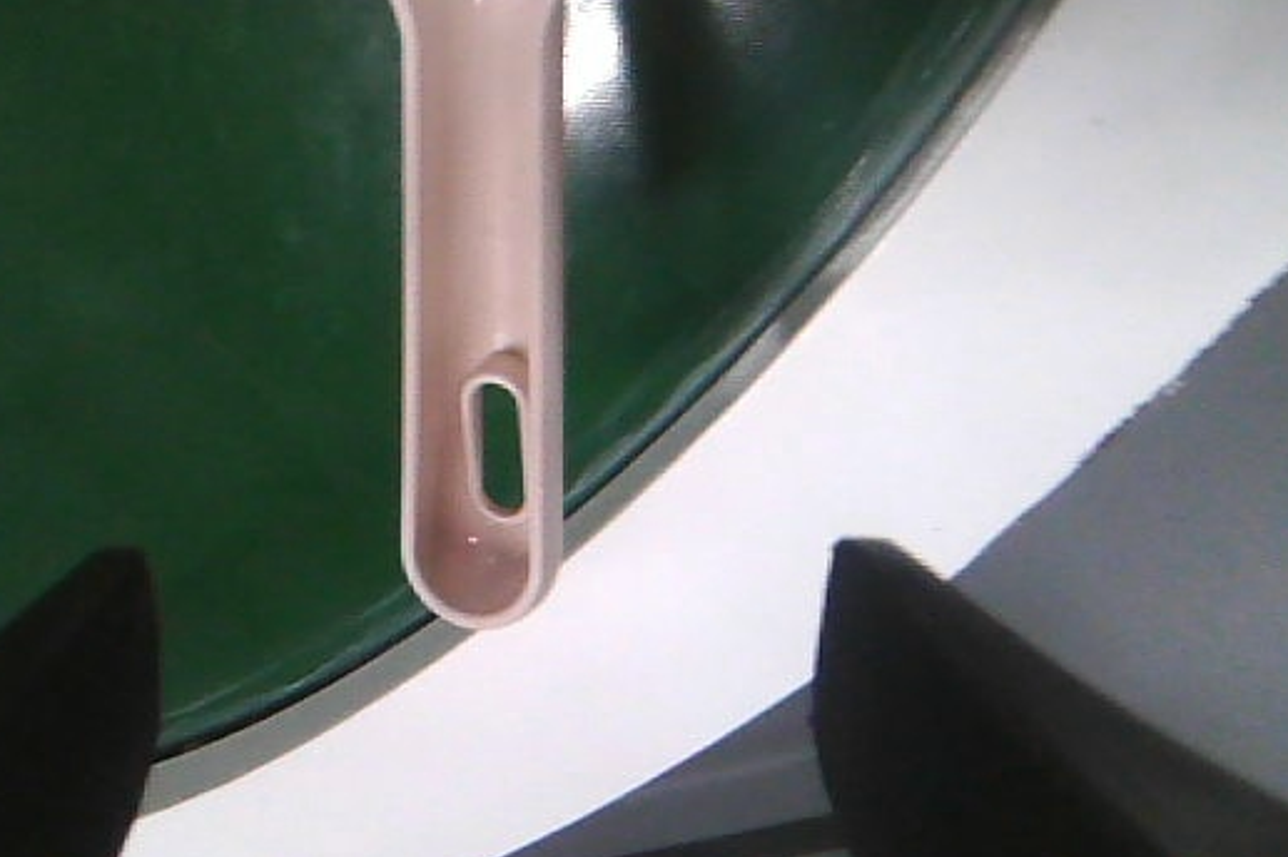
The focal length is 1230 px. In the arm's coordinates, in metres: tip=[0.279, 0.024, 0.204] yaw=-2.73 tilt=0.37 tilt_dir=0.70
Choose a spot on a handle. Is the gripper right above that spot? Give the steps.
Handle: pixel (482, 6)
Going straight down, the gripper lands at: (769, 94)
Gap right in the picture ≈ -0.048 m
Gap up in the picture ≈ 0.027 m
Picture right, in the arm's axes = (cos(yaw), sin(yaw)) = (cos(-2.73), sin(-2.73)) = (-0.916, -0.400)
Picture up, in the arm's axes = (-sin(yaw), cos(yaw)) = (0.400, -0.916)
Move = gap right · picture right + gap up · picture up = -0.048 · (-0.916, -0.400) + 0.027 · (0.400, -0.916) = (0.055, -0.006) m
Goal = tip + move = (0.279, 0.024) + (0.055, -0.006) = (0.334, 0.018) m
Distance to move = √(0.055² + (-0.006)²) = 0.055 m
Lined up (within 0.02 m)? 0.055 ≥ 0.02, so no
